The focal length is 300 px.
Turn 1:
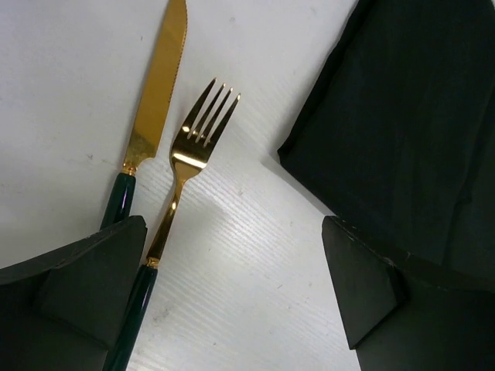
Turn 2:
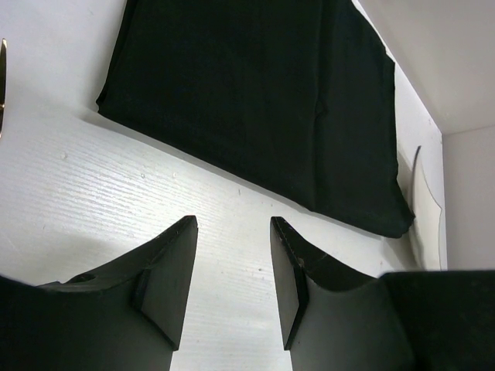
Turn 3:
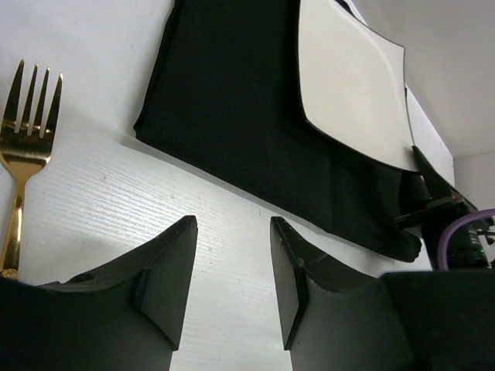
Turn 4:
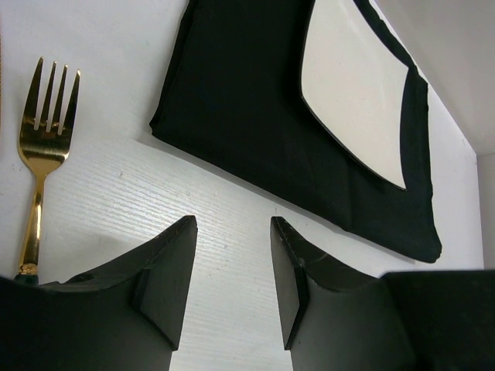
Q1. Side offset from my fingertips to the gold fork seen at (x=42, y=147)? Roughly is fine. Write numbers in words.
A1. One hundred five millimetres to the left.

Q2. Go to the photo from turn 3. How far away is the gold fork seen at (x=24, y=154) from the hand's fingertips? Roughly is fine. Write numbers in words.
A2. One hundred nineteen millimetres.

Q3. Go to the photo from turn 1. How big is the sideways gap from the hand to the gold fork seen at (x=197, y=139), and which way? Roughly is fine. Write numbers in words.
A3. Twenty-five millimetres to the left.

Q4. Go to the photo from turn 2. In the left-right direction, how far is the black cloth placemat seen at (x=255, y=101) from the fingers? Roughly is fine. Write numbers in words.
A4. Twelve millimetres to the right.

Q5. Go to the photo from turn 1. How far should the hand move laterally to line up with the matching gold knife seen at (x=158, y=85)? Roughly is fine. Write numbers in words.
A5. Forty-five millimetres to the left.

